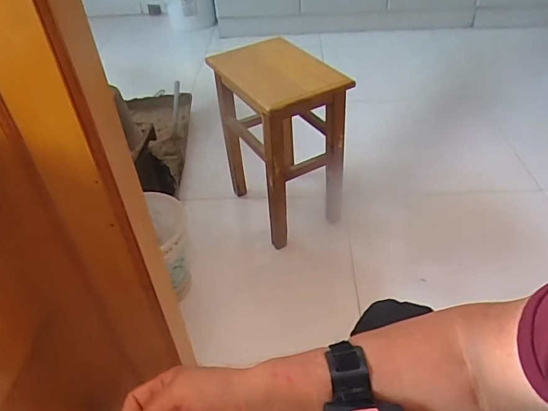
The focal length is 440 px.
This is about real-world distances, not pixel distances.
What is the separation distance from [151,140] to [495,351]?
1.356 metres

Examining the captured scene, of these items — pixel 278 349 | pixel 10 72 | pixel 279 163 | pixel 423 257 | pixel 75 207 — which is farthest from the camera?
pixel 423 257

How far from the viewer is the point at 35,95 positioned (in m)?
0.404

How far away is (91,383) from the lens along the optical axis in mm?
719

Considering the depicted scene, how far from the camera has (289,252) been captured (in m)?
1.218

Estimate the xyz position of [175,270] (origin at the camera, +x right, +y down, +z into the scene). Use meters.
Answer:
(-0.225, 0.148, 1.010)

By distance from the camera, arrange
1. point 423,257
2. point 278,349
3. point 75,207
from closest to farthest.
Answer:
point 75,207 < point 278,349 < point 423,257

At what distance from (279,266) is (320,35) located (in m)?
1.462

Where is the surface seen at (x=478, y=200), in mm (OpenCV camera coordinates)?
(645, -17, 1397)

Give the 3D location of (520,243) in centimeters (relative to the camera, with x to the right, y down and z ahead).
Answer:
(80.1, 12.4, 143.4)

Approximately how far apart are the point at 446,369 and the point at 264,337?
89.9cm

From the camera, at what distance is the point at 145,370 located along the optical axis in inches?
29.17

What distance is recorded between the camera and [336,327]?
1.328 meters

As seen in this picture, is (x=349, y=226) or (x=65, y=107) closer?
(x=65, y=107)

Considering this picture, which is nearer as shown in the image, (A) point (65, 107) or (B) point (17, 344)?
(A) point (65, 107)

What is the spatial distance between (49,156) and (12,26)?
132 mm

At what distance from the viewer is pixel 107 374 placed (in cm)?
72.1

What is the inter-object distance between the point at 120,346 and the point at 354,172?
82.7 cm

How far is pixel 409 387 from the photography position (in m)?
0.400

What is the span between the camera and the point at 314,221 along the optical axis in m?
1.219

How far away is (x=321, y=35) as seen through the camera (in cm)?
225.3

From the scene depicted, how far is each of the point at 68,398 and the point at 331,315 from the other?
2.592 feet

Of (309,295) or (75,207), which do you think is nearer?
(75,207)
